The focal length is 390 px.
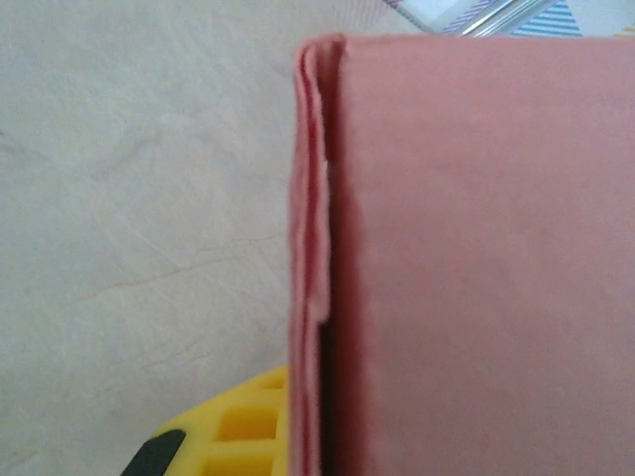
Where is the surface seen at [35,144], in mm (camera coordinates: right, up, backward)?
(-101, 35, -141)

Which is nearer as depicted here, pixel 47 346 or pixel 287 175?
pixel 47 346

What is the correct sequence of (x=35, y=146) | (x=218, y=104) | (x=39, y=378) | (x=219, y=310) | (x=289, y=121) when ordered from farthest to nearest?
(x=289, y=121), (x=218, y=104), (x=219, y=310), (x=35, y=146), (x=39, y=378)

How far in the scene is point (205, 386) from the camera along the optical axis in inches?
6.10

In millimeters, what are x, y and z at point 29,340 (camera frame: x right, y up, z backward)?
(-88, -32, -120)

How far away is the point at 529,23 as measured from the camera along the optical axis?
59.3 centimetres

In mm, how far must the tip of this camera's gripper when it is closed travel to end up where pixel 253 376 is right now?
87

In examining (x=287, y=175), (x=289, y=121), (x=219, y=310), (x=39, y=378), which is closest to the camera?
(x=39, y=378)

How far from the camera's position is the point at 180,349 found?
15.3 centimetres

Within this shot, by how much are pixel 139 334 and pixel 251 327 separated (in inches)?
2.03

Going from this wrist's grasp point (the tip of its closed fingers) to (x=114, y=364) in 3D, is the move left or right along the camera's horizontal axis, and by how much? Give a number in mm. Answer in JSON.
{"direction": "left", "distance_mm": 69}

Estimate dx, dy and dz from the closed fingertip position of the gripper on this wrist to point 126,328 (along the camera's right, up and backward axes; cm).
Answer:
(-6.8, 0.2, -4.9)

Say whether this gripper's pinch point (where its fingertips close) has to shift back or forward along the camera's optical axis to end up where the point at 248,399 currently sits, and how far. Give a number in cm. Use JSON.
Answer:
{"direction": "back", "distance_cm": 2.0}

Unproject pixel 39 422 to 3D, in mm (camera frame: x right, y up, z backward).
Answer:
(-81, -55, -115)

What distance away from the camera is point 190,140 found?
19.3 cm

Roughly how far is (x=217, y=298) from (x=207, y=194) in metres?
0.051

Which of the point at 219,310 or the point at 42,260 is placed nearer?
the point at 42,260

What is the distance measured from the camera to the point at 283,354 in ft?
0.615

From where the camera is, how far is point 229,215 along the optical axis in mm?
194

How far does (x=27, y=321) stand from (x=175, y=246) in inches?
2.34

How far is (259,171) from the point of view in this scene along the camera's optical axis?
0.723ft

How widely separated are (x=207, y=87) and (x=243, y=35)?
6.6cm

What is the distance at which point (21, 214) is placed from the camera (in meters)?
0.130

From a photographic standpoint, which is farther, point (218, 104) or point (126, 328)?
point (218, 104)

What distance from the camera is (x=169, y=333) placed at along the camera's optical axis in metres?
0.152

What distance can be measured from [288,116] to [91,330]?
0.178 metres

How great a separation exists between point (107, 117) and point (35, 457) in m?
0.127
